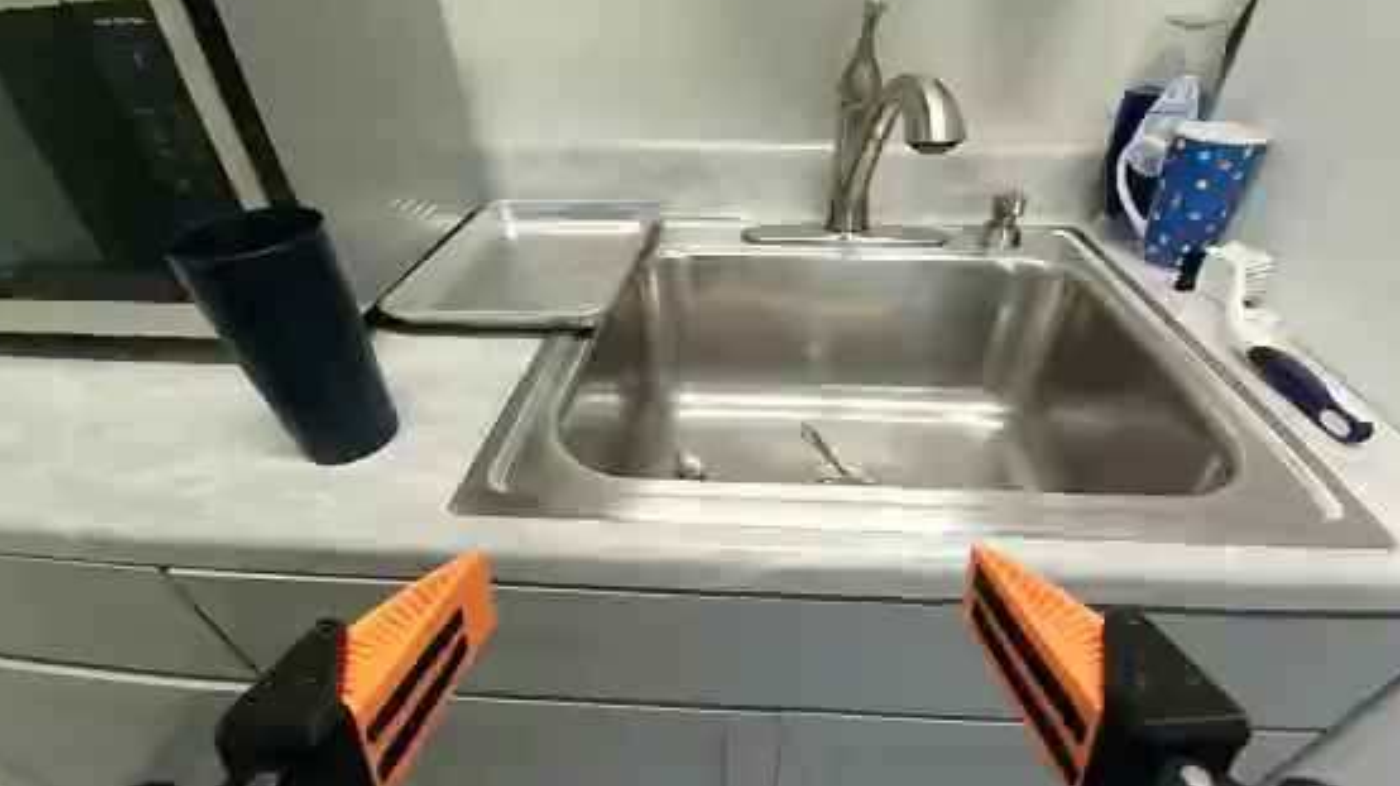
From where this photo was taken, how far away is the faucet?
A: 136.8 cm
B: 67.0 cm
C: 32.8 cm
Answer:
B
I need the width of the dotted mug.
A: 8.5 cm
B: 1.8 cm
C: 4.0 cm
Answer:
A
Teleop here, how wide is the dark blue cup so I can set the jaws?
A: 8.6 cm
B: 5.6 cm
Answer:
A
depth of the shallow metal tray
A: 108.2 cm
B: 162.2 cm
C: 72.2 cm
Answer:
C
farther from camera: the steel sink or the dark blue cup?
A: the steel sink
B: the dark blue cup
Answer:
A
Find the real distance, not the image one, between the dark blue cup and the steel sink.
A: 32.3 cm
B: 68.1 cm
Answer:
B
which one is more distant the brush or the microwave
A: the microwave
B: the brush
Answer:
B
